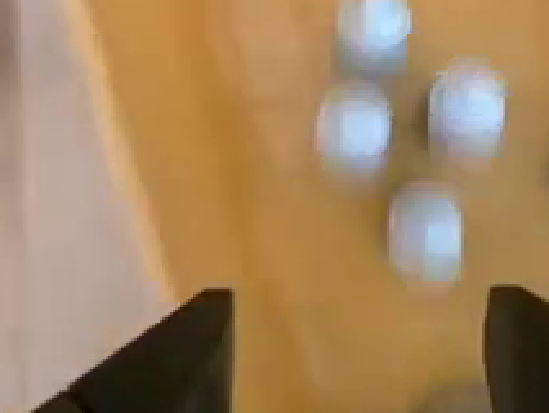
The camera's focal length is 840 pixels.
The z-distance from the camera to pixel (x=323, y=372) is 23 cm.
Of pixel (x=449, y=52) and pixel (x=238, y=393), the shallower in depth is pixel (x=238, y=393).
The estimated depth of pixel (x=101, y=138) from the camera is 23 cm.
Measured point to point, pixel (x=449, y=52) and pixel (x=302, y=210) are 6 cm apart.
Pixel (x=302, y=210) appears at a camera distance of 23 cm.
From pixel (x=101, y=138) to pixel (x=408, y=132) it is 9 cm.
